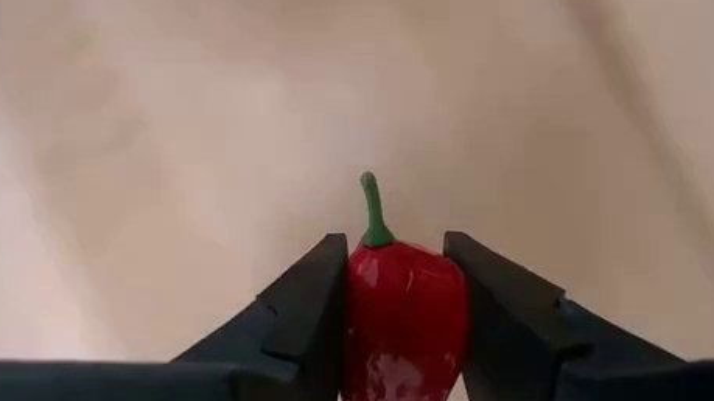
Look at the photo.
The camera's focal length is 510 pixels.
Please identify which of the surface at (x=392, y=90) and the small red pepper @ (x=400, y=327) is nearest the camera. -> the small red pepper @ (x=400, y=327)
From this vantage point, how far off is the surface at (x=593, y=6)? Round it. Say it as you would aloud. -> fifteen centimetres
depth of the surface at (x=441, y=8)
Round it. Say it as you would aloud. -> fifteen centimetres
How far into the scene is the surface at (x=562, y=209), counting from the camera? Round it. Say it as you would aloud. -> fifteen centimetres
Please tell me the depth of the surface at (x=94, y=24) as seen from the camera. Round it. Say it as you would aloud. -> sixteen centimetres
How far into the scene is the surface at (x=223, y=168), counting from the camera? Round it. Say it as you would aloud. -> sixteen centimetres
